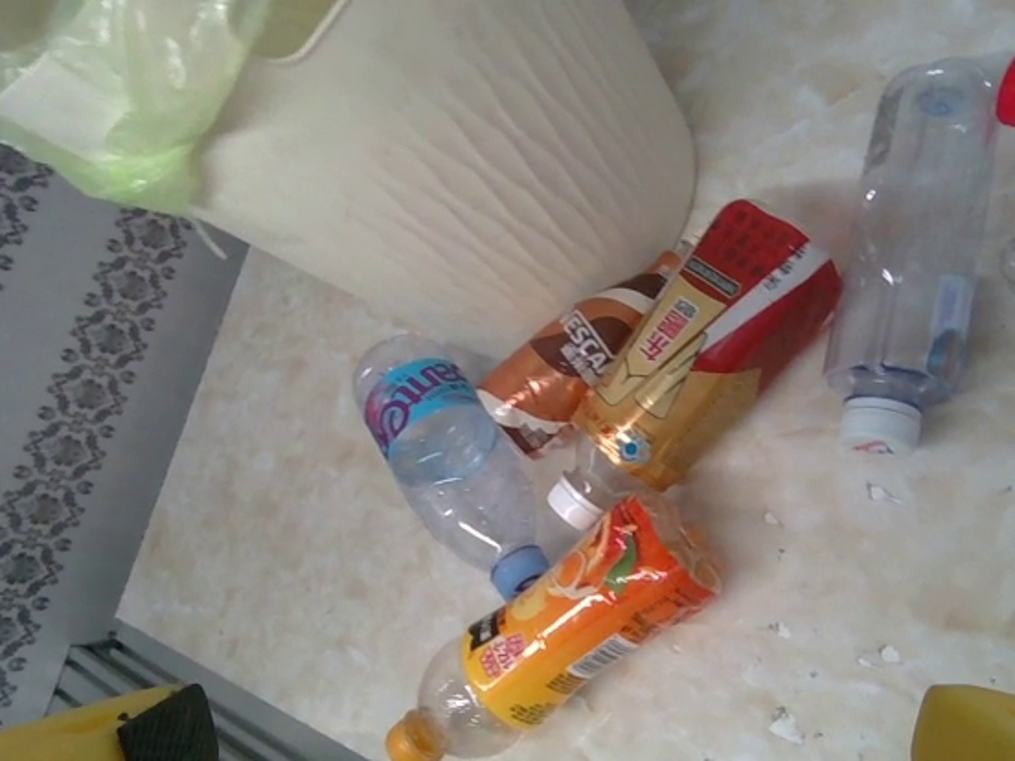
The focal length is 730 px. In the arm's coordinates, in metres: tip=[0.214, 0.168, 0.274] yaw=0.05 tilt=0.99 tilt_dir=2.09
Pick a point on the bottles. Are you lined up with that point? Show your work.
Bottles: pixel (920, 239)
Going straight down, the gripper lands at: (924, 736)
Offset right in the image: about 0.044 m
Offset up in the image: about 0.200 m
Image right, in the arm's axes = (cos(yaw), sin(yaw)) = (cos(0.05), sin(0.05)) = (0.999, 0.050)
Image up, in the arm's axes = (-sin(yaw), cos(yaw)) = (-0.050, 0.999)
Move = offset right * image right + offset up * image up = 0.044 * (0.999, 0.050) + 0.200 * (-0.050, 0.999) = (0.034, 0.202) m
New position = tip + move = (0.214, 0.168) + (0.034, 0.202) = (0.248, 0.370) m
Distance to move = sqrt(0.034^2 + 0.202^2) = 0.205 m
Lined up (within 0.02 m)? 0.205 >= 0.02, so no
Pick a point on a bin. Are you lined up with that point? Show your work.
Bin: pixel (449, 164)
Going straight down, the gripper lands at: (924, 736)
Offset right in the image: about -0.121 m
Offset up in the image: about 0.235 m
Image right, in the arm's axes = (cos(yaw), sin(yaw)) = (cos(0.05), sin(0.05)) = (0.999, 0.050)
Image up, in the arm's axes = (-sin(yaw), cos(yaw)) = (-0.050, 0.999)
Move = offset right * image right + offset up * image up = -0.121 * (0.999, 0.050) + 0.235 * (-0.050, 0.999) = (-0.133, 0.229) m
New position = tip + move = (0.214, 0.168) + (-0.133, 0.229) = (0.081, 0.397) m
Distance to move = sqrt((-0.133)^2 + 0.229^2) = 0.265 m
Lined up (within 0.02 m)? 0.265 >= 0.02, so no
